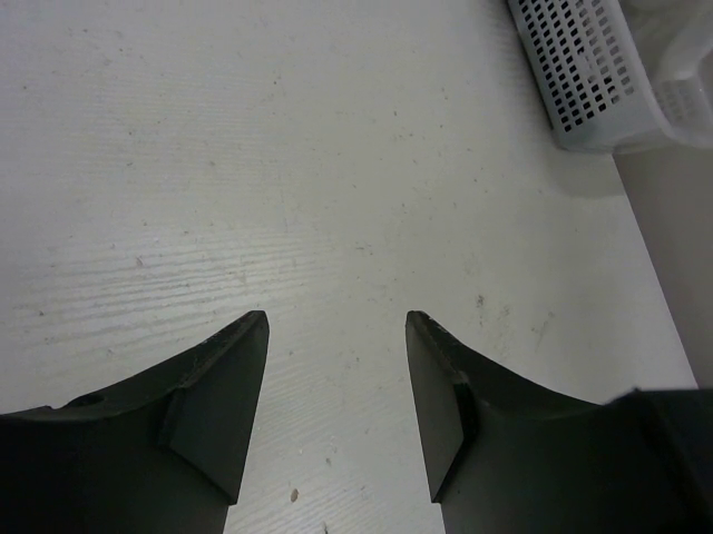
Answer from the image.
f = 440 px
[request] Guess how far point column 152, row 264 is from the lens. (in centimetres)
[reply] 20.4 cm
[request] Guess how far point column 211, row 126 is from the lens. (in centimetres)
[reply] 24.0 cm
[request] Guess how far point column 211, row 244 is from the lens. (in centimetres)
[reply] 22.3 cm
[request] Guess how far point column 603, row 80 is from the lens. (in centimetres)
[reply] 41.6 cm
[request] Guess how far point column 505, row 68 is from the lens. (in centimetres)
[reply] 46.2 cm
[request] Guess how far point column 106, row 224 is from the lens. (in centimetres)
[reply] 19.6 cm
